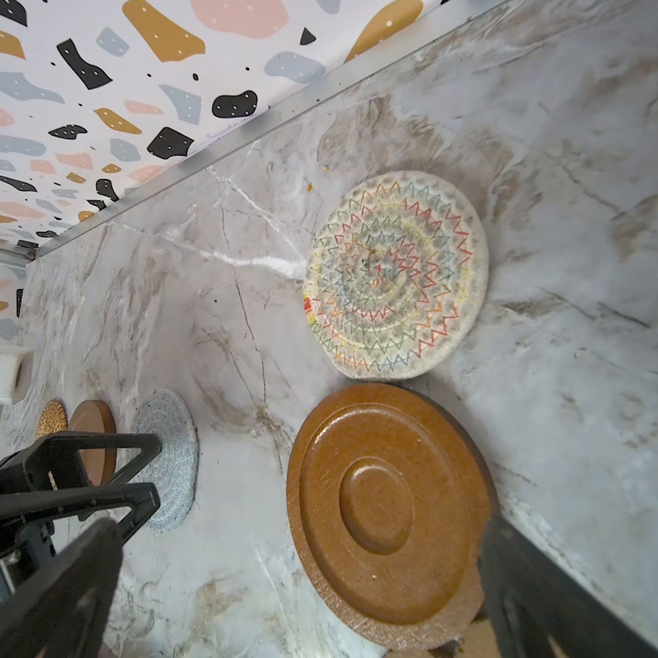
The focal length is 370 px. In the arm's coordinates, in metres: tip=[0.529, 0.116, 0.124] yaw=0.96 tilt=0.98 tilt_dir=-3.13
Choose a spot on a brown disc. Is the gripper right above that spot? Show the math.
Brown disc: at (386, 481)
Going straight down, the gripper lands at: (434, 493)
Error right in the picture ≈ -0.025 m
Error up in the picture ≈ 0.003 m
Picture right, in the arm's axes = (cos(yaw), sin(yaw)) = (cos(0.96), sin(0.96)) = (0.574, 0.819)
Picture up, in the arm's axes = (-sin(yaw), cos(yaw)) = (-0.819, 0.574)
Move = error right × picture right + error up × picture up = -0.025 × (0.574, 0.819) + 0.003 × (-0.819, 0.574) = (-0.017, -0.019) m
Goal = tip + move = (0.529, 0.116) + (-0.017, -0.019) = (0.512, 0.097) m
Distance to move = √((-0.017)² + (-0.019)²) = 0.025 m
Lined up (within 0.02 m)? 0.025 ≥ 0.02, so no
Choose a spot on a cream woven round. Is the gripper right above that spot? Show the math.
Cream woven round: at (397, 266)
Going straight down, the gripper lands at: (434, 493)
Error right in the picture ≈ -0.008 m
Error up in the picture ≈ 0.104 m
Picture right, in the arm's axes = (cos(yaw), sin(yaw)) = (cos(0.96), sin(0.96)) = (0.574, 0.819)
Picture up, in the arm's axes = (-sin(yaw), cos(yaw)) = (-0.819, 0.574)
Move = error right × picture right + error up × picture up = -0.008 × (0.574, 0.819) + 0.104 × (-0.819, 0.574) = (-0.090, 0.053) m
Goal = tip + move = (0.529, 0.116) + (-0.090, 0.053) = (0.439, 0.169) m
Distance to move = √((-0.090)² + 0.053²) = 0.104 m
Lined up (within 0.02 m)? 0.104 ≥ 0.02, so no
